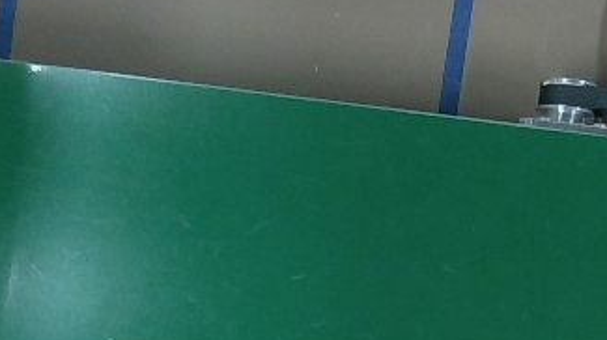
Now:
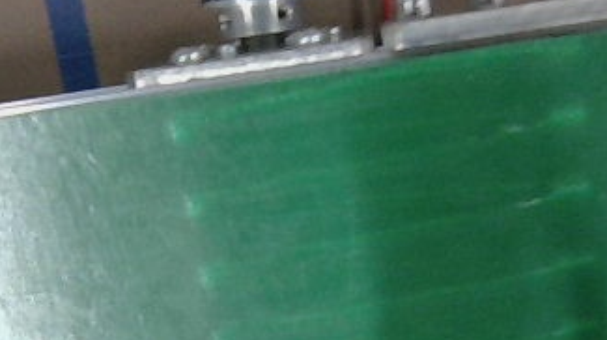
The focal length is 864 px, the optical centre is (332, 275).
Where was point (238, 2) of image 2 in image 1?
[558, 107]
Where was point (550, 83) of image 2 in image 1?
out of view
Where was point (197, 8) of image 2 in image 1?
[516, 115]
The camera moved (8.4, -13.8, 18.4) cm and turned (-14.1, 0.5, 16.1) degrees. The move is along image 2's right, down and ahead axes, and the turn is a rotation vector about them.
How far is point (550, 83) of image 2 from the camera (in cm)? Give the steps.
Match in image 1: out of view, so can't triangulate
Depth: about 15.6 cm
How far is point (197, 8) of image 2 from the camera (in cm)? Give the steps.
Match in image 1: (516, 115)
Lens distortion: small
Corrected for the turn = (516, 115) rotated by (14.1, -0.5, -16.1) degrees = (437, -167)
Disparity in x = 437 - 197 = 240 px
Pixels from centre = 437 - 332 = 105 px
Depth = (focal length * move right - pixels from centre * move ahead) / disparity = (864 * 8.4 - 105 * 18.4) / 240 = (7257.6 - 1932) / 240 = 5325.6 / 240 = 22.2 cm
